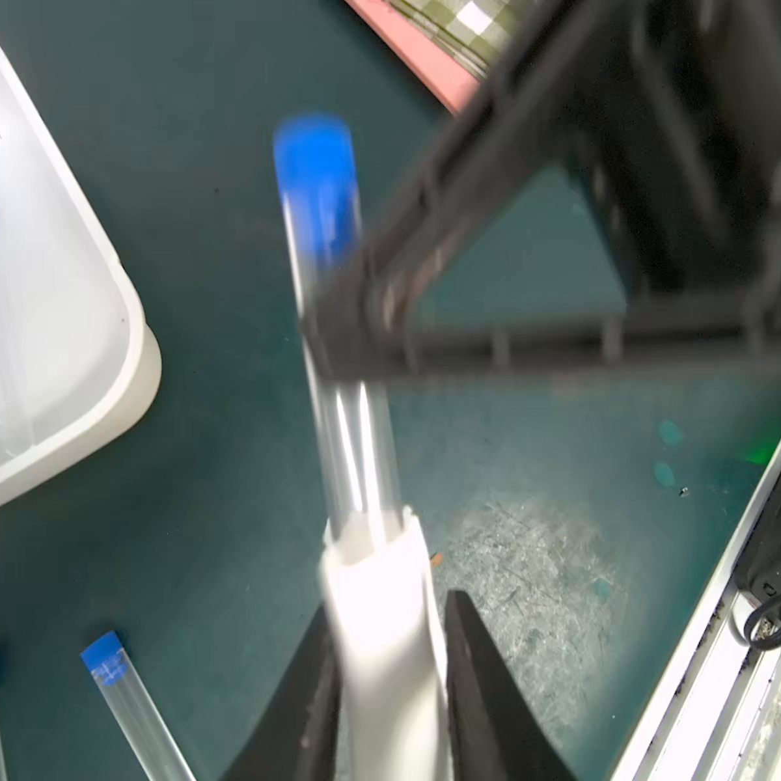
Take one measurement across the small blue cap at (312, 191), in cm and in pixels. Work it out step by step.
Physical span ≈ 1.4 cm
Edges: (281, 196), (357, 184)
Span in pixels = √((357 − 281)² + (196 − 184)²) = 77 px
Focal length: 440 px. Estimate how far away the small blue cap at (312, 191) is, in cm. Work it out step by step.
Distance = focal length × physical span ÷ span in pixels = 440 × 1.4 ÷ 77 = 8.0 cm
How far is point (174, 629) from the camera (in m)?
0.232
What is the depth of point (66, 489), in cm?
24.0
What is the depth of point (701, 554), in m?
0.288
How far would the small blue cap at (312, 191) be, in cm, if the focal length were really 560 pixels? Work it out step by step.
Distance = focal length × physical span ÷ span in pixels = 560 × 1.4 ÷ 77 = 10.2 cm
